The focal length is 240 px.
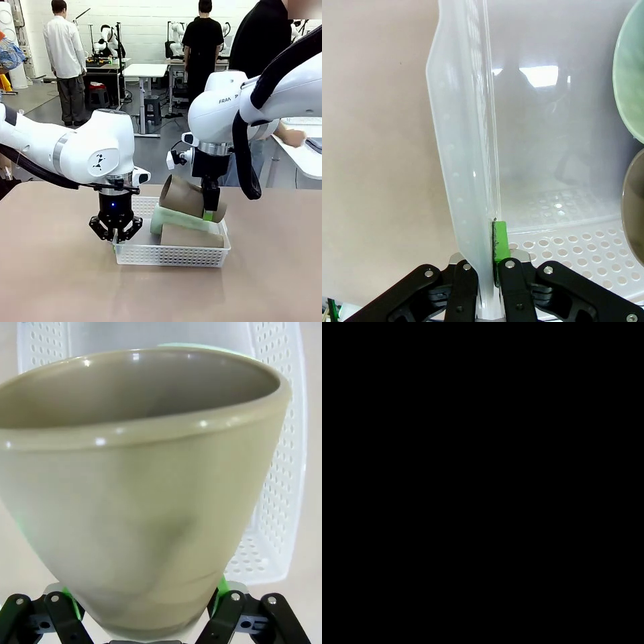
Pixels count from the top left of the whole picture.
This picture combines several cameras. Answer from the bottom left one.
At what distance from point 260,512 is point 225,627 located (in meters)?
0.184

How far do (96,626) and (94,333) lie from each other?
386 millimetres

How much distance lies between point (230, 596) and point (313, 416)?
218 millimetres

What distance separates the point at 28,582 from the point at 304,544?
1.246 ft

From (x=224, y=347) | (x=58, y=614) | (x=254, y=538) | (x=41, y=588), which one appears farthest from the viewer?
(x=41, y=588)

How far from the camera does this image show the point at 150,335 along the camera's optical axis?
0.212 m

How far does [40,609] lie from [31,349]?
0.258 m

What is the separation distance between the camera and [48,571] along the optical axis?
0.959 ft

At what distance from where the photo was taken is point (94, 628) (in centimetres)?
31.5

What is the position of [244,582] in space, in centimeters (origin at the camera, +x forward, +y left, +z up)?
(19.2, -7.4, -8.5)

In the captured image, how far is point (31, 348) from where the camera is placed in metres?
0.214

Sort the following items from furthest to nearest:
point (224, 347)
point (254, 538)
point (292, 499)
point (254, 538) → point (224, 347) → point (292, 499)

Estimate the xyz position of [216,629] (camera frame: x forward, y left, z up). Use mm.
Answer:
(77, -21, -54)

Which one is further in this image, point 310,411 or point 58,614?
point 310,411

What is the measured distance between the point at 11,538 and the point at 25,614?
25.3cm

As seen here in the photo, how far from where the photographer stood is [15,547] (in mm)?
287

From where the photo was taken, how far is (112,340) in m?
0.215

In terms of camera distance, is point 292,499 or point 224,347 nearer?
point 292,499

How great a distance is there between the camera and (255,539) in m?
0.244

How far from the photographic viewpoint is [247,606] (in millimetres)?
90

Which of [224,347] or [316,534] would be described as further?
[316,534]

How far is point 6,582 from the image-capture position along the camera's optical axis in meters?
0.309

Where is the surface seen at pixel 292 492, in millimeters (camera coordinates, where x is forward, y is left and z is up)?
(176, -106, -7)
